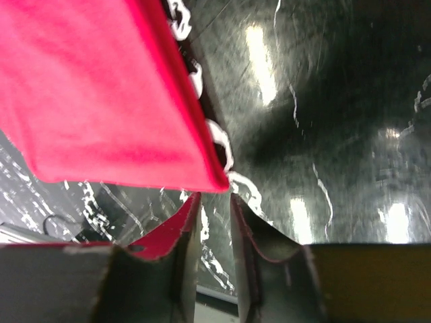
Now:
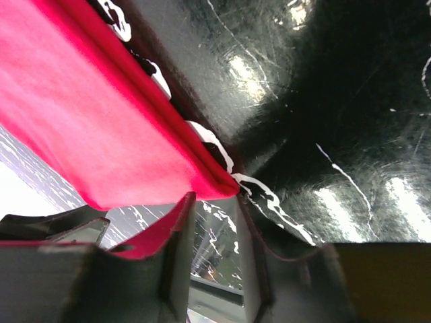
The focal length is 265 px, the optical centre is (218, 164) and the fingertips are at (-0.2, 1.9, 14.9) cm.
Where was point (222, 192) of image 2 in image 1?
[217, 187]
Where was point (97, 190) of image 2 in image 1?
[58, 160]
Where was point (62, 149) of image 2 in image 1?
[26, 107]
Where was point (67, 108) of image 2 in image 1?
[73, 72]
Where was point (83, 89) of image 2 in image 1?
[106, 62]
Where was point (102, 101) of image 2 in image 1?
[124, 79]
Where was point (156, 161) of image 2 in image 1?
[158, 147]
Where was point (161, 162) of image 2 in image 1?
[164, 148]
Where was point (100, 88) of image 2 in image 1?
[131, 67]
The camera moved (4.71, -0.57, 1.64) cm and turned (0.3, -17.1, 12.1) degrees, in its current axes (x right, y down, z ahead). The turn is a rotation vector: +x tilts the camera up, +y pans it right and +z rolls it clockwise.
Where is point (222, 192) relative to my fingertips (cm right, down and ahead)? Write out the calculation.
Match in image 1: (217, 187)
Lens distortion: small
Corrected for the turn = (217, 187) rotated by (-0.3, 17.1, -12.1) degrees = (303, 181)
Shift in x = 303 - 222 = 81 px
Pixels from centre = 303 - 218 = 85 px
Depth = (focal length · move right - pixels from centre · move ahead) / shift = (265 · 4.71 - 85 · 1.64) / 81 = (1248.15 - 139.4) / 81 = 1108.75 / 81 = 13.7 cm
Right of the camera = (x - centre x) · depth / focal length = (222 - 218) · 13.7 / 265 = 0.2 cm
Down from the camera = (y - centre y) · depth / focal length = (192 - 164) · 13.7 / 265 = 1.4 cm
From the fingertips = (right, down, depth) - fingertips = (0.2, 1.4, 13.7) - (-0.2, 1.9, 14.9) = (0.4, -0.5, -1.2) cm
Would closing now pinch that exact spot? maybe
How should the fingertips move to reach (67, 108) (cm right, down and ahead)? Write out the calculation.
Match in image 1: (73, 72)
Lens distortion: small
Corrected for the turn = (73, 72) rotated by (-0.3, 17.1, -12.1) degrees = (150, 105)
Shift in x = 150 - 67 = 83 px
Pixels from centre = 150 - 218 = -68 px
Depth = (focal length · move right - pixels from centre · move ahead) / shift = (265 · 4.71 - (-68) · 1.64) / 83 = (1248.15 - (-111.52)) / 83 = 1359.67 / 83 = 16.4 cm
Right of the camera ≈ -9.5 cm
Down from the camera ≈ -3.5 cm
From the fingertips = (right, down, depth) - fingertips = (-9.5, -3.5, 16.4) - (-0.2, 1.9, 14.9) = (-9.3, -5.4, 1.5) cm
Would closing now pinch that exact spot? no
